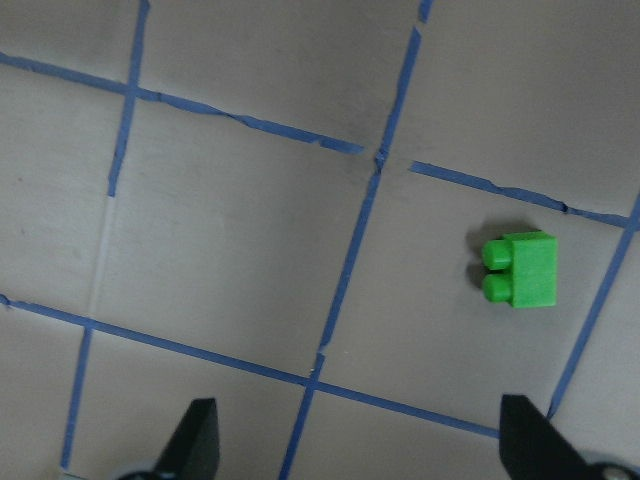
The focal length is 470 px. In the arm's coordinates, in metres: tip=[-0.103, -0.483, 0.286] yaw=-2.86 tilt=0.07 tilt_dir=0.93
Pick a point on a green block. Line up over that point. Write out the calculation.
Green block: at (523, 259)
Where the gripper would land: (351, 253)
Offset right in the image ~ 0.149 m
Offset up in the image ~ -0.002 m
Image right, in the arm's axes = (cos(yaw), sin(yaw)) = (cos(-2.86), sin(-2.86)) = (-0.961, -0.278)
Image up, in the arm's axes = (-sin(yaw), cos(yaw)) = (0.278, -0.961)
Move = offset right * image right + offset up * image up = 0.149 * (-0.961, -0.278) + (-0.002) * (0.278, -0.961) = (-0.144, -0.040) m
Goal = tip + move = (-0.103, -0.483) + (-0.144, -0.040) = (-0.247, -0.523) m
Distance to move = sqrt((-0.144)**2 + (-0.040)**2) = 0.149 m
Lined up already (within 0.02 m)? 0.149 >= 0.02, so no
